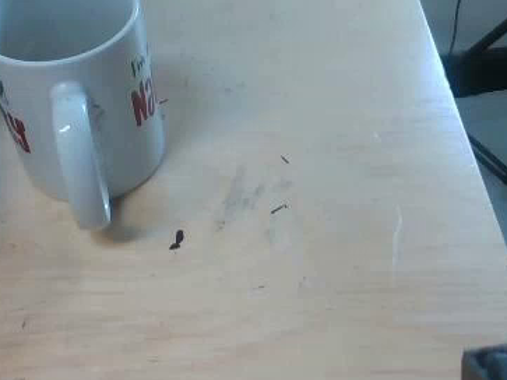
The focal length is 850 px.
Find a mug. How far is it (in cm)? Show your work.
Pixel: (56, 31)
Edge pixels: (4, 121), (150, 69)
Size in pixels = sqrt((150 - 4)^2 + (121 - 69)^2) = 155 px
Actual size: about 7.7 cm
Depth = focal length * actual size / size in pixels = 850 * 7.7 / 155 = 42.2 cm
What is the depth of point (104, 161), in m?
0.44
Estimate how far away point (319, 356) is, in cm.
38.8
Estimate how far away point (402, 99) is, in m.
0.49
